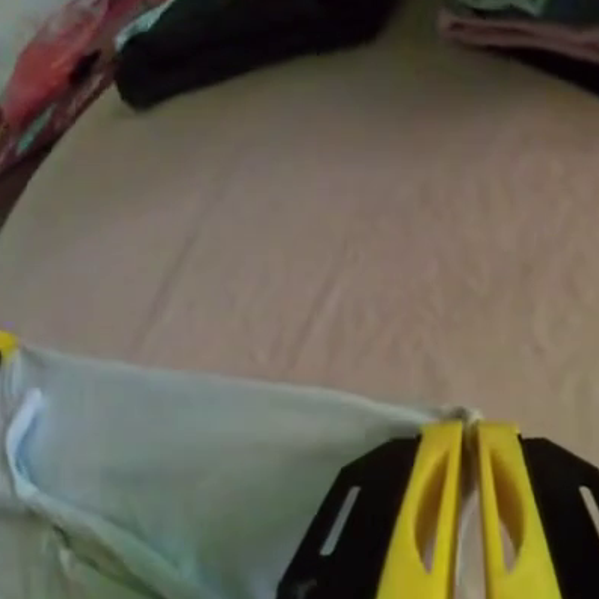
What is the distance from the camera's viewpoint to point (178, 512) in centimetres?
22.3

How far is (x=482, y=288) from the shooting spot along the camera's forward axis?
196mm

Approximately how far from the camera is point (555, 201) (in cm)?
20.1

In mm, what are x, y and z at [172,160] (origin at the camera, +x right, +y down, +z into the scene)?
(-122, -130, 404)

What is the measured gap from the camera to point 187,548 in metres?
0.21

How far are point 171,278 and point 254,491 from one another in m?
0.17

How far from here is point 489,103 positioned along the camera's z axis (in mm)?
260

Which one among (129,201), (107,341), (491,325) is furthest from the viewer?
(129,201)

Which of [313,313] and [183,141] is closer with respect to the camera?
[313,313]

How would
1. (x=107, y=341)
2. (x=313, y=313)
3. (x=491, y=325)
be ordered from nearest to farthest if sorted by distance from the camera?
(x=491, y=325), (x=313, y=313), (x=107, y=341)

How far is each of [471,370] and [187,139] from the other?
1.151ft

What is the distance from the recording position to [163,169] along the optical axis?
40.5cm

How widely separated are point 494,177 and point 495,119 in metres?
0.05

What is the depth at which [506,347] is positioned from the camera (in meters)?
0.18

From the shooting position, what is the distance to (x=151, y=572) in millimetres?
217

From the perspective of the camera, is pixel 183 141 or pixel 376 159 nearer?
pixel 376 159

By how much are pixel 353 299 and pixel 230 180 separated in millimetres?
167

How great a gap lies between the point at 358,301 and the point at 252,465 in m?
0.10

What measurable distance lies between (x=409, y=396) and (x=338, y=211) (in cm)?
12.8

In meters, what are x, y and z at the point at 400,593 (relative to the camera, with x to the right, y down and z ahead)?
(0.014, 0.049, 0.059)

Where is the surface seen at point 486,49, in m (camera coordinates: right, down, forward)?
(0.122, -0.205, 0.293)

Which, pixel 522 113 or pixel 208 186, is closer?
pixel 522 113

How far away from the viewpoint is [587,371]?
15.2 cm
